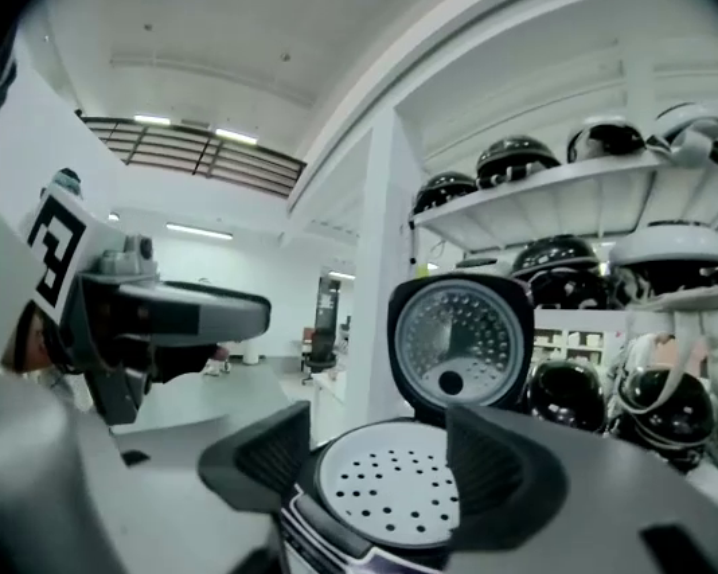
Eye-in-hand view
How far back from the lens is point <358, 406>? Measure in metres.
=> I'd say 0.858 metres.
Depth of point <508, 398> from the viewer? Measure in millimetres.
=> Roughly 238 millimetres from the viewpoint.
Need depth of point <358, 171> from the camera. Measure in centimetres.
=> Estimated at 166.3 centimetres.
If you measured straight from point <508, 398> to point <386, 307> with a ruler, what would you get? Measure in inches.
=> The distance is about 25.7 inches.
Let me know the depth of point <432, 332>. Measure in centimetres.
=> Approximately 35.3 centimetres.
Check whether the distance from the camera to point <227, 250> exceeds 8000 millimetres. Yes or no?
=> No
